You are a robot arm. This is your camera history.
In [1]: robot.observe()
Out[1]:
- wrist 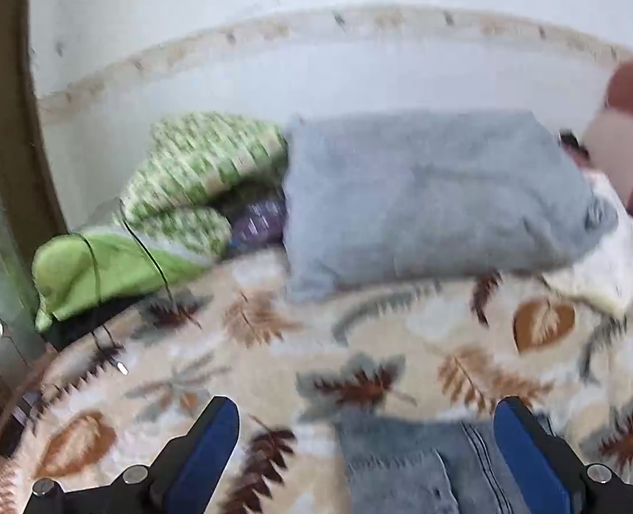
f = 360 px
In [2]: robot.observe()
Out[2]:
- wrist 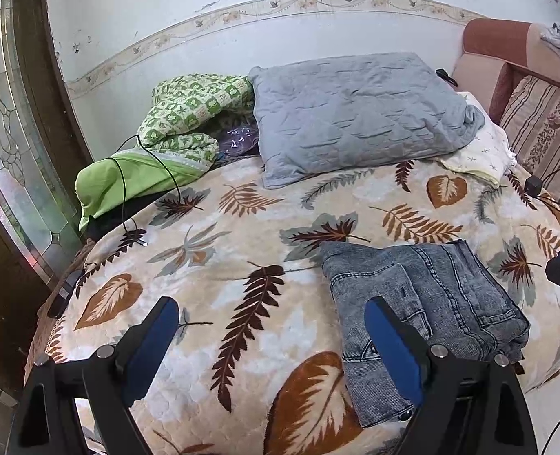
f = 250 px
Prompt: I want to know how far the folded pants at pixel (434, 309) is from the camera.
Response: Roughly 21.9 centimeters from the viewpoint.

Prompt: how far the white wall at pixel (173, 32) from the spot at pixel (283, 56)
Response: Straight line: 47.0 centimeters.

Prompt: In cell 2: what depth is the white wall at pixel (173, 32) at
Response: 71.7 centimeters, roughly.

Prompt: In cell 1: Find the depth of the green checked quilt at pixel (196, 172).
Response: Somewhere near 68.0 centimeters.

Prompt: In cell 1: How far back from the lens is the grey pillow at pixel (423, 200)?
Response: About 60.6 centimeters from the camera.

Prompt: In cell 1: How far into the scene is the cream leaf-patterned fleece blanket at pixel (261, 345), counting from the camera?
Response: Its depth is about 53.3 centimeters.

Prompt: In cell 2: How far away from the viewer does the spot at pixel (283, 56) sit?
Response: About 82.1 centimeters from the camera.

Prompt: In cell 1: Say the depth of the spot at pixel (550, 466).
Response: That's 6.1 centimeters.

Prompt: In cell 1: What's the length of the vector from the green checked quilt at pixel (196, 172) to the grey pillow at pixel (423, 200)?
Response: Straight line: 44.1 centimeters.

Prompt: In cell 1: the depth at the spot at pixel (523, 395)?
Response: The camera is 37.0 centimeters from the spot at pixel (523, 395).

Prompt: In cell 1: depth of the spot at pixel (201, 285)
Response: It's 68.8 centimeters away.

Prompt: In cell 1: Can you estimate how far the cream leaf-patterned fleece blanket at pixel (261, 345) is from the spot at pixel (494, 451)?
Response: Roughly 36.7 centimeters.

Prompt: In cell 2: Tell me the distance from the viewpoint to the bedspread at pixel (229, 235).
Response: 47.6 centimeters, roughly.

